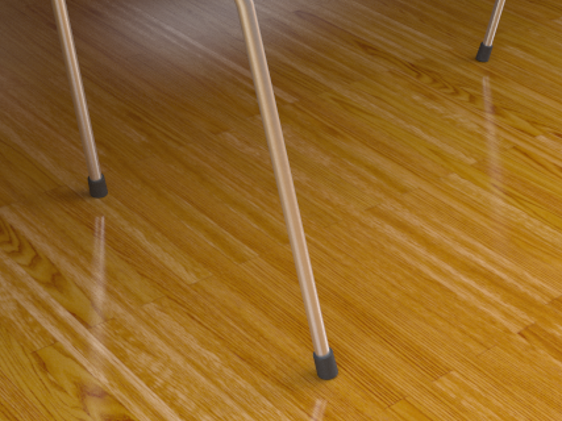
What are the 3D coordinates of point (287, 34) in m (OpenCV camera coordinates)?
(0.01, -0.24, 1.56)

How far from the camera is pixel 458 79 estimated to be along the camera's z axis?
1453 millimetres

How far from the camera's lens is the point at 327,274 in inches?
43.0

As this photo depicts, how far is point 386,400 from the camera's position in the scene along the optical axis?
94 centimetres

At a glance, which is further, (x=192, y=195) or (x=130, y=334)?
(x=192, y=195)

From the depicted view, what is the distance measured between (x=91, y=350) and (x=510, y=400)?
348 mm

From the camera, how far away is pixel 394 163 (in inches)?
49.9

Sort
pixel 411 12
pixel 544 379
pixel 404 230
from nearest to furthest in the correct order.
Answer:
pixel 544 379 < pixel 404 230 < pixel 411 12

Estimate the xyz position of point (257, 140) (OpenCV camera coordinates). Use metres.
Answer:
(-0.03, -0.08, 1.31)

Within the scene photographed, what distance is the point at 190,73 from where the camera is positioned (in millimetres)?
1459

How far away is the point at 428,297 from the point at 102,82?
0.56 m

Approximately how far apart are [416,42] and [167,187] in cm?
48

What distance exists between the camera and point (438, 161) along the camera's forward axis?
127cm

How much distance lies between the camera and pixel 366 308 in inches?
41.2

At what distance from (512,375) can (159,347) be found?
30 centimetres

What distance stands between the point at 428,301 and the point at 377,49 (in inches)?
22.0

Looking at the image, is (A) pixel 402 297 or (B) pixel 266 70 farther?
(A) pixel 402 297

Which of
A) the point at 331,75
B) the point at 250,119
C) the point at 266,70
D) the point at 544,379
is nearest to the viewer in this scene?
the point at 266,70

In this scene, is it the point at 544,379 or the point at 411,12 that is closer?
the point at 544,379

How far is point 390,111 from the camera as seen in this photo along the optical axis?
1.38 m

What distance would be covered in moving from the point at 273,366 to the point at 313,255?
0.17 meters

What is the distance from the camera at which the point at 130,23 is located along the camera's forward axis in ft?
5.21

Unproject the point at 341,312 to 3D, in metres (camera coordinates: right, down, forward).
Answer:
(0.05, 0.09, 1.04)
